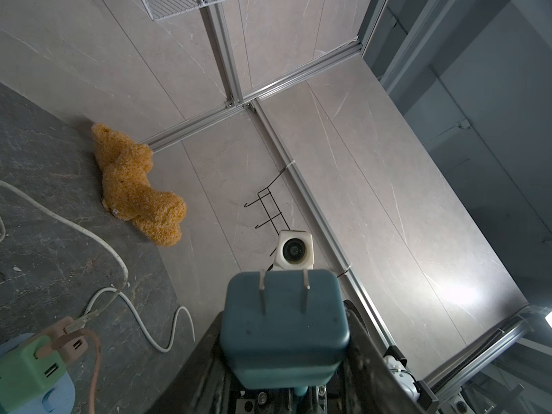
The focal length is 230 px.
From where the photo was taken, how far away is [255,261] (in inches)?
29.32

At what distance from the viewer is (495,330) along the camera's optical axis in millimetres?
677

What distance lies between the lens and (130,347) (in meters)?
0.431

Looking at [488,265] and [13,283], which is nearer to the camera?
[13,283]

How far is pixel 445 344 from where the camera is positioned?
2.237ft

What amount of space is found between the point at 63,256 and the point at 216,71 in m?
0.555

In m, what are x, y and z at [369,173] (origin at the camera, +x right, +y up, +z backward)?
(0.323, 0.110, -0.779)

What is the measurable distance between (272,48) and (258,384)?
791 mm

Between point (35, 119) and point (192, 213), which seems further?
point (192, 213)

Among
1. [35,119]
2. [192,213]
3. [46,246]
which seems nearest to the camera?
[46,246]

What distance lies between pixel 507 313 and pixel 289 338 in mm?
977

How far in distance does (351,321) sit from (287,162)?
0.701m

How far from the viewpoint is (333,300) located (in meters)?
0.076

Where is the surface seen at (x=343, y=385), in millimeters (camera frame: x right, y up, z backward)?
(24, -58, -82)

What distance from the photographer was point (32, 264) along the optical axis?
0.332 meters

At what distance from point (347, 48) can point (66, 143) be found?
0.904 m

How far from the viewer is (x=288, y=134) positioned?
0.809 meters

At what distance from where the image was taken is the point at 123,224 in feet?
1.929

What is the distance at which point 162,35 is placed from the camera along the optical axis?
0.513 m

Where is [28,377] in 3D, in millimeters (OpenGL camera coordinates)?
(-204, -132, -206)

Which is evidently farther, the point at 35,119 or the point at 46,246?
the point at 35,119

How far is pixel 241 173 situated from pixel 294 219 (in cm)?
23.4

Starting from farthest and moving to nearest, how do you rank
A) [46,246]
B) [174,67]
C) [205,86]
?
[205,86]
[174,67]
[46,246]
